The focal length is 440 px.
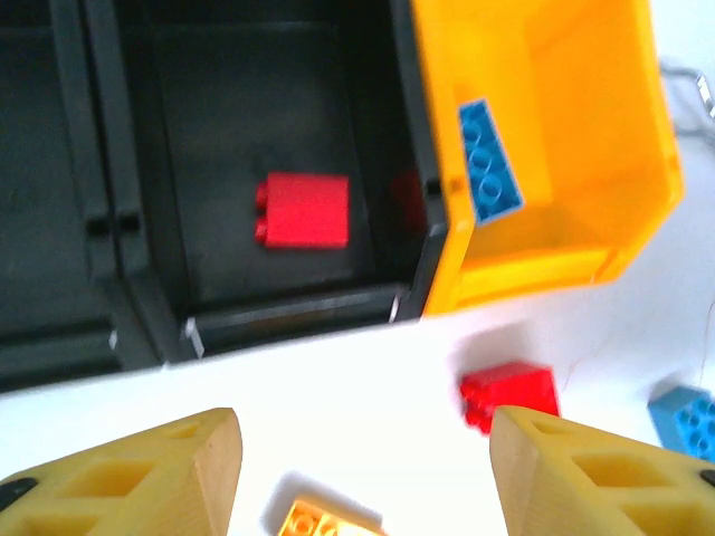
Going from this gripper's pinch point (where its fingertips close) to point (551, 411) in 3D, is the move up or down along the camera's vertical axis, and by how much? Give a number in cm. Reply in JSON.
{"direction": "down", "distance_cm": 4.2}

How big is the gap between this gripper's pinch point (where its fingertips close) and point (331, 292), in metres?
0.106

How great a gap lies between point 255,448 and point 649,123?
0.825ft

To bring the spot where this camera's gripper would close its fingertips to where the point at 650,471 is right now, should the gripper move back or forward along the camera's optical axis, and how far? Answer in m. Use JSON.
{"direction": "back", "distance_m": 0.029}

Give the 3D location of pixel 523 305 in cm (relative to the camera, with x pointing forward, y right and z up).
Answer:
(26.7, 10.1, -2.3)

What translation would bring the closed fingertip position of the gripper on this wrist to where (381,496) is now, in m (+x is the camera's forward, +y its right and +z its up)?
(0.148, 0.011, -0.092)

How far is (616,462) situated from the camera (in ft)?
0.230

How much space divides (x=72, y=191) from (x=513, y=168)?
0.242 meters

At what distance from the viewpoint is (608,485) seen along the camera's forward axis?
71 mm

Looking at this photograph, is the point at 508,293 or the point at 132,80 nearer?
the point at 132,80

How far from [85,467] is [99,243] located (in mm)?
96

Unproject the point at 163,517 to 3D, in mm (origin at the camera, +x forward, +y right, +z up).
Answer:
(61, -27, -35)

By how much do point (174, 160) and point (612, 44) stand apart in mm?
225

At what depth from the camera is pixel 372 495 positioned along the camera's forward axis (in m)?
0.240

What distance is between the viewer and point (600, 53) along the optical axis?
0.723ft

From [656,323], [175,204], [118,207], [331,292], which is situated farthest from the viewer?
[656,323]

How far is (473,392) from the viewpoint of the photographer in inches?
9.33

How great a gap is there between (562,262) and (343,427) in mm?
145

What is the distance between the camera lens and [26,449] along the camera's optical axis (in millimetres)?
203

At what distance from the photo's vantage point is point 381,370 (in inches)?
9.64

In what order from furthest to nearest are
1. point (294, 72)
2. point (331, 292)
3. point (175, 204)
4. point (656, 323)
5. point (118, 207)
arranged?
point (656, 323), point (294, 72), point (175, 204), point (331, 292), point (118, 207)

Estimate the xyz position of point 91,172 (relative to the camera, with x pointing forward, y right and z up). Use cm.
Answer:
(14.5, -8.9, 3.1)

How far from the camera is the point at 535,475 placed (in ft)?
0.233

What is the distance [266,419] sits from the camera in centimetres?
22.9

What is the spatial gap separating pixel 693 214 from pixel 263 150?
0.292 m

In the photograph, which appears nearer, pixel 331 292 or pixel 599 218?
pixel 331 292

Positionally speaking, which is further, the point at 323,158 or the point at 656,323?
the point at 656,323
